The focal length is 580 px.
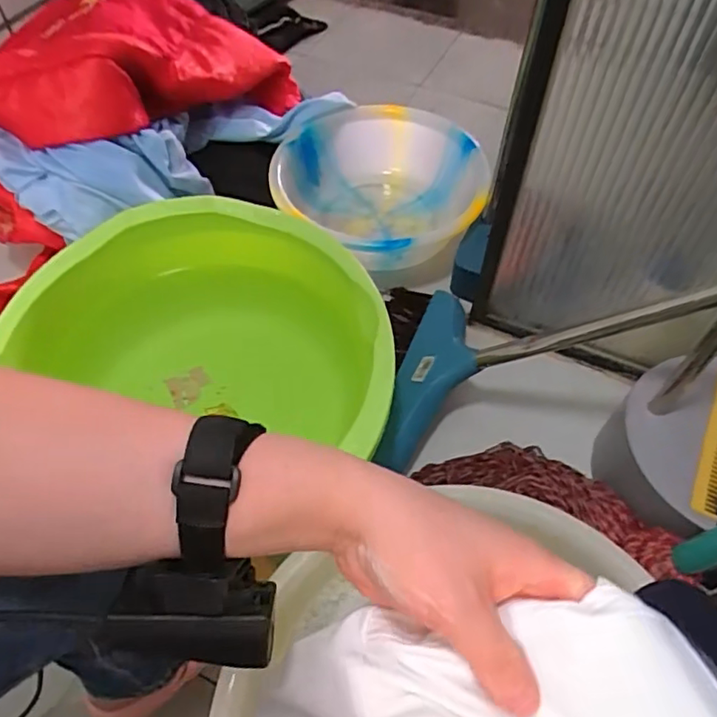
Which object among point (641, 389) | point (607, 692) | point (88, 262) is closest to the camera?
point (607, 692)

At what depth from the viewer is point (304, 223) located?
770mm

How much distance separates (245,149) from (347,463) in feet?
2.804

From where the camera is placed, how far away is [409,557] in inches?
9.08

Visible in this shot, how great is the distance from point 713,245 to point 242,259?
577 millimetres

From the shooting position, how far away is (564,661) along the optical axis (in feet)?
0.740

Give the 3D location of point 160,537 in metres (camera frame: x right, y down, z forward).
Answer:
(-0.083, 0.076, 0.245)

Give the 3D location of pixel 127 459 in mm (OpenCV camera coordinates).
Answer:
(-97, 43, 245)

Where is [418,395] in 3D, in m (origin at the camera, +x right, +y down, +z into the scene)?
(0.080, 0.049, 0.770)

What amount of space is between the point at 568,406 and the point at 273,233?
47.4 centimetres

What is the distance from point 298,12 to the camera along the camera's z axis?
1373mm

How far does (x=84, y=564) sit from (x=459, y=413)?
632 millimetres

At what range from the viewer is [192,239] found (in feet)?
2.566

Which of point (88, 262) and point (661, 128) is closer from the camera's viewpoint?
point (661, 128)

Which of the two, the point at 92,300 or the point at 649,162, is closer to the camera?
the point at 649,162

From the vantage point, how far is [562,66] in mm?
600

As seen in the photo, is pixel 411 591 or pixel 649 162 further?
pixel 649 162

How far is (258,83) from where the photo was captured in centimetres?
93.5

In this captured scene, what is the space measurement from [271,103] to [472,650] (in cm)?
95.9

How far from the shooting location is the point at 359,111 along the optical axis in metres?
1.028

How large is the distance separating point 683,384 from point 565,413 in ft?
0.663

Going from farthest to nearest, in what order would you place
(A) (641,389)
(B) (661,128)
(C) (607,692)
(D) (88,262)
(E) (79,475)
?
1. (D) (88,262)
2. (A) (641,389)
3. (B) (661,128)
4. (E) (79,475)
5. (C) (607,692)

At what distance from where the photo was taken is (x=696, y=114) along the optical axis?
0.574 metres
